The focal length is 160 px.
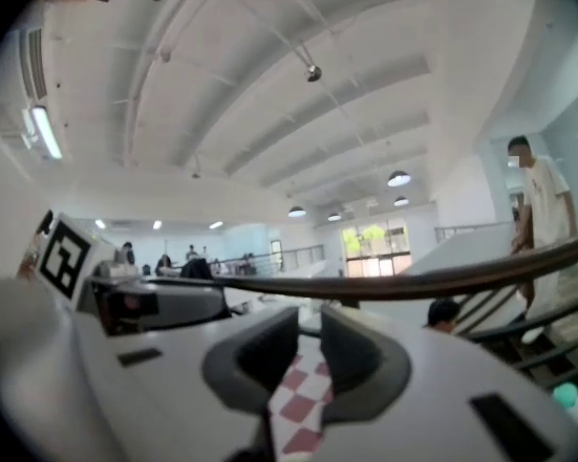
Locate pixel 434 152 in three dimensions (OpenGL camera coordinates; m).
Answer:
(4.228, 2.364, -3.215)

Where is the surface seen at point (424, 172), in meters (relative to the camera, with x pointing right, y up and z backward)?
(5.387, 2.410, -4.795)

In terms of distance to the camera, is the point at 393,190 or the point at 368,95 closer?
the point at 368,95

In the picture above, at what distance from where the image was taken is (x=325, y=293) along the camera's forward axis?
538mm

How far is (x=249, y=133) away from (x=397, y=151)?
4764 millimetres

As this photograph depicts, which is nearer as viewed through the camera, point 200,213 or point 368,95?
point 368,95

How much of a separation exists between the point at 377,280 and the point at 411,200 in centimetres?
709.1

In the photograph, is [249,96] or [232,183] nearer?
[249,96]

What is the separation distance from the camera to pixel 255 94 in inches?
96.07

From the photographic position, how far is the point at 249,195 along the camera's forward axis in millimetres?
5723

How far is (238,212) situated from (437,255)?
544.3cm

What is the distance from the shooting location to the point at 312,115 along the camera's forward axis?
121.51 inches

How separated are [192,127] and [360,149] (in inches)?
180.23

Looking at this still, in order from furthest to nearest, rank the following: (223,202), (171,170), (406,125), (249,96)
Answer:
(223,202) > (171,170) > (406,125) > (249,96)

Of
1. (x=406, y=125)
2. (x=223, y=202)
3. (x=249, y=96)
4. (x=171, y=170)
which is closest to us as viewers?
(x=249, y=96)

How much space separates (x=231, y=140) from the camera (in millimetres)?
3709

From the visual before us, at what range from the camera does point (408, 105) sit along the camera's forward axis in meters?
2.493

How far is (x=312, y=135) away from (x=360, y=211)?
13.449 feet

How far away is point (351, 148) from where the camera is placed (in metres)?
4.186

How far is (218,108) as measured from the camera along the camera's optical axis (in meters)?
2.495

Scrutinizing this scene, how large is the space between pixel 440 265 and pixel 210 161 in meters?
5.740

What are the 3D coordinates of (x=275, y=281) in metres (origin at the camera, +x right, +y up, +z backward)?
(-0.066, -0.234, -0.717)

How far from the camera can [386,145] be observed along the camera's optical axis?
4.002m
